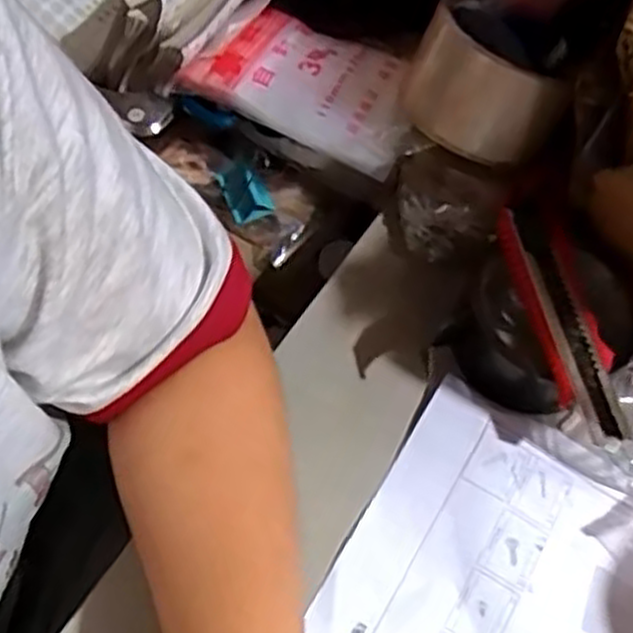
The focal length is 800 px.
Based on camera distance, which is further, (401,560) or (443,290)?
(443,290)

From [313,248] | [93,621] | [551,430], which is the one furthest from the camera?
[313,248]

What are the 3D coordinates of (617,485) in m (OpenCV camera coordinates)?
(0.158, 0.089, 0.424)

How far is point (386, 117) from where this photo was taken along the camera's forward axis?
459mm

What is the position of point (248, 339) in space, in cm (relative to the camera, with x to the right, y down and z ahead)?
(-3.1, 1.0, 36.4)

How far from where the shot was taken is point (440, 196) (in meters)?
0.46

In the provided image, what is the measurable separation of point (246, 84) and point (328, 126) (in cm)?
6.0

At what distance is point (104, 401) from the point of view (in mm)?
332

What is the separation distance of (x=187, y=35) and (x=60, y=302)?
0.875 ft

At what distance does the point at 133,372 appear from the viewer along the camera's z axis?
1.083 feet

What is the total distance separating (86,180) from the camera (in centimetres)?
27.6

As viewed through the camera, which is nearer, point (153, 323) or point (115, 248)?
point (115, 248)

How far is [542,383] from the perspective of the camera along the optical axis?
0.44m

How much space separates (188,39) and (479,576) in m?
0.35

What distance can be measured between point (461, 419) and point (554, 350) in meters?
0.06

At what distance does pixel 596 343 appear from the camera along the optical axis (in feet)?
1.30

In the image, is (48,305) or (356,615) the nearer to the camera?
(48,305)

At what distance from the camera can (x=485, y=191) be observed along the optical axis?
0.45 meters

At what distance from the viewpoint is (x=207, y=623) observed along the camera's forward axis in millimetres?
295

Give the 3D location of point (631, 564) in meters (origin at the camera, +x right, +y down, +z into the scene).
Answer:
(0.153, 0.120, 0.393)

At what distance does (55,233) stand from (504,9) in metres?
0.31

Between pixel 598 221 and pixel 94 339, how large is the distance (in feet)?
0.85

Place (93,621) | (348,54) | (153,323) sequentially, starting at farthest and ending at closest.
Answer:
(348,54) → (93,621) → (153,323)
